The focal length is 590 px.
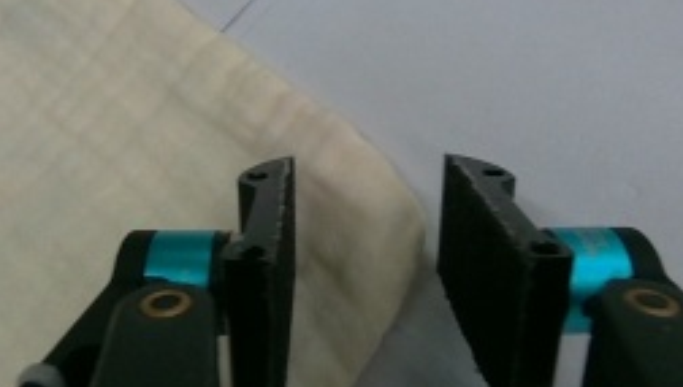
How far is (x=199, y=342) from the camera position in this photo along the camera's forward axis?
60mm

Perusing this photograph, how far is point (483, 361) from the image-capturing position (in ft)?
0.26

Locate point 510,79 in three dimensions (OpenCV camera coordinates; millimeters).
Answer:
(35, -24, 124)

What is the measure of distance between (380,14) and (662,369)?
9.8 centimetres

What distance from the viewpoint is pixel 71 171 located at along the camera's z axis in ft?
0.41

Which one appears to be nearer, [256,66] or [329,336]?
[329,336]

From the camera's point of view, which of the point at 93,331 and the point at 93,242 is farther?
the point at 93,242

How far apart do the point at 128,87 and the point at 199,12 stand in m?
0.03

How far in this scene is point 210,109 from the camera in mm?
129

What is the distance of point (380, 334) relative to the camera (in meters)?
0.11

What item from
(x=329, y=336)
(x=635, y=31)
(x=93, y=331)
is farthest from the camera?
(x=635, y=31)

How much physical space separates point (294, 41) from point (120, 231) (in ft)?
0.19

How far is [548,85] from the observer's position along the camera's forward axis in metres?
0.12

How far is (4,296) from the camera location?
116 millimetres

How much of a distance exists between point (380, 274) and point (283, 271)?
0.03 meters

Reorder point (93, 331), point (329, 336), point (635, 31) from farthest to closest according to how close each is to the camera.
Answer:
point (635, 31), point (329, 336), point (93, 331)

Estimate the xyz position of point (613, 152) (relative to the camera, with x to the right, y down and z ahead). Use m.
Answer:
(0.052, -0.008, 0.115)

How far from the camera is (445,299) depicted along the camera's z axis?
107 mm

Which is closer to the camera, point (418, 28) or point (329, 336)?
point (329, 336)

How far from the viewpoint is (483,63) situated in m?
0.13

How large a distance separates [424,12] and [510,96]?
2.9cm

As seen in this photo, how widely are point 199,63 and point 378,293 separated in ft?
0.23

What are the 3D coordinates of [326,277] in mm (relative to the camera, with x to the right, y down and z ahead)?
(-3, 14, 96)
